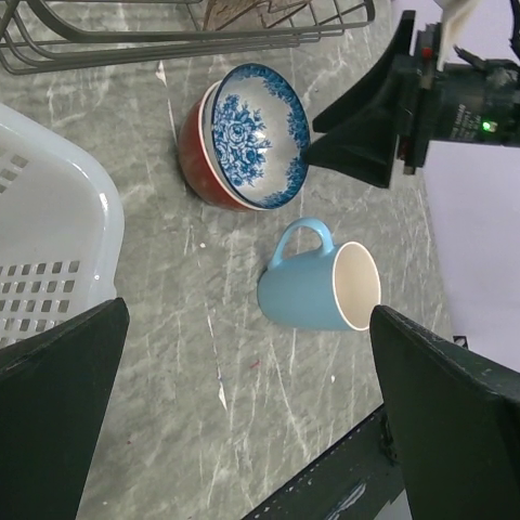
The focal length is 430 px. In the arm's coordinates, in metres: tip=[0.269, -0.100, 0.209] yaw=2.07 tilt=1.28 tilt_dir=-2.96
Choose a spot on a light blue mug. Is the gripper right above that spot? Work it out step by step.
Light blue mug: pixel (324, 287)
Where the gripper would land: (40, 340)
Gap right in the image ≈ 0.194 m
Gap up in the image ≈ 0.056 m
Image right, in the arm's axes = (cos(yaw), sin(yaw)) = (cos(2.07), sin(2.07)) = (-0.479, 0.878)
Image up, in the arm's axes = (-sin(yaw), cos(yaw)) = (-0.878, -0.479)
Move = gap right * image right + gap up * image up = 0.194 * (-0.479, 0.878) + 0.056 * (-0.878, -0.479) = (-0.142, 0.144) m
Goal = tip + move = (0.269, -0.100) + (-0.142, 0.144) = (0.127, 0.044) m
Distance to move = sqrt((-0.142)^2 + 0.144^2) = 0.202 m
Lined up (within 0.02 m)? 0.202 >= 0.02, so no
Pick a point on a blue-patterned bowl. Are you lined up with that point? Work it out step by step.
Blue-patterned bowl: pixel (259, 125)
Where the gripper would land: (40, 340)
Gap right in the image ≈ 0.147 m
Gap up in the image ≈ 0.211 m
Image right, in the arm's axes = (cos(yaw), sin(yaw)) = (cos(2.07), sin(2.07)) = (-0.479, 0.878)
Image up, in the arm's axes = (-sin(yaw), cos(yaw)) = (-0.878, -0.479)
Move = gap right * image right + gap up * image up = 0.147 * (-0.479, 0.878) + 0.211 * (-0.878, -0.479) = (-0.256, 0.028) m
Goal = tip + move = (0.269, -0.100) + (-0.256, 0.028) = (0.013, -0.072) m
Distance to move = sqrt((-0.256)^2 + 0.028^2) = 0.258 m
Lined up (within 0.02 m)? 0.258 >= 0.02, so no
